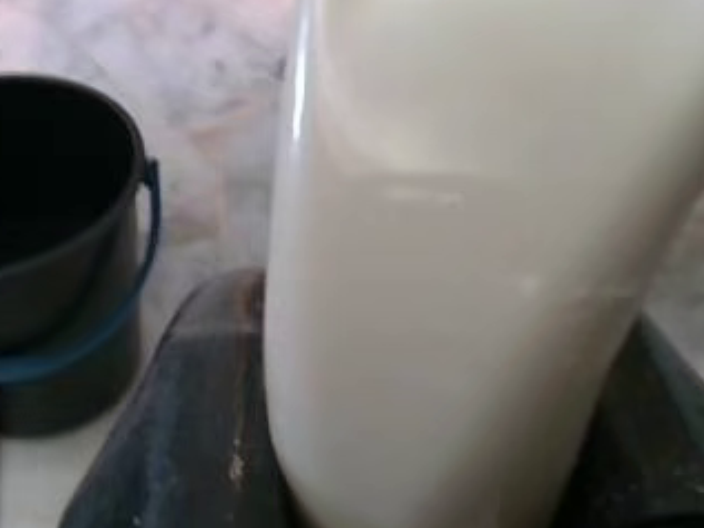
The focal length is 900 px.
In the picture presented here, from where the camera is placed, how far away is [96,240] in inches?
30.28

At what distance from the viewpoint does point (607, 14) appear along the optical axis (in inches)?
3.34

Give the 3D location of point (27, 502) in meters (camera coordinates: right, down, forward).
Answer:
(-0.322, 0.237, 0.855)

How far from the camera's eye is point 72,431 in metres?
0.91

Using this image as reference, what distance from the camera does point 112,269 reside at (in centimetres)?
80.1

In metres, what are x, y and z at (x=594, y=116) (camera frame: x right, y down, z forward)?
(0.023, -0.014, 0.089)

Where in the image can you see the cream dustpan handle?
(507, 180)

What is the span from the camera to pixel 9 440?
0.90 meters

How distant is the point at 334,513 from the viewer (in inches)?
2.42

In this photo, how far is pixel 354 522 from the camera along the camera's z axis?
0.202ft

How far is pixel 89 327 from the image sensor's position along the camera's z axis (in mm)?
814
